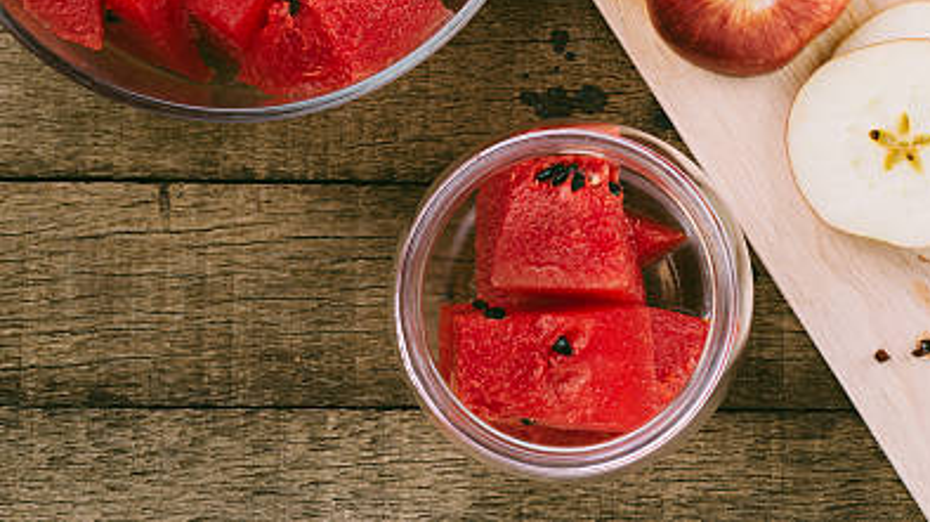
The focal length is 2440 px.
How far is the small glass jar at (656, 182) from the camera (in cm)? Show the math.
Opposite edges: (393, 299), (754, 299)
Actual span: about 12.3 cm
Span in the image = 754 - 393 = 361 px
Distance = focal length * actual span / span in the image = 2440 * 12.3 / 361 = 83.1 cm
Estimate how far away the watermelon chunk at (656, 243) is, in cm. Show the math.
Opposite edges: (631, 237), (685, 237)
Actual span: about 1.9 cm
Span in the image = 685 - 631 = 54 px
Distance = focal length * actual span / span in the image = 2440 * 1.9 / 54 = 85.9 cm
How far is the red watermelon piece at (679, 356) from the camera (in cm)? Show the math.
Opposite edges: (655, 308), (663, 406)
Actual span: about 3.3 cm
Span in the image = sqrt((663 - 655)^2 + (406 - 308)^2) = 98 px
Distance = focal length * actual span / span in the image = 2440 * 3.3 / 98 = 82.2 cm
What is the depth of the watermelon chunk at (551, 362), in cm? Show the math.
Opposite edges: (443, 363), (655, 367)
Actual span: about 7.0 cm
Span in the image = sqrt((655 - 443)^2 + (367 - 363)^2) = 212 px
Distance = focal length * actual span / span in the image = 2440 * 7.0 / 212 = 80.6 cm
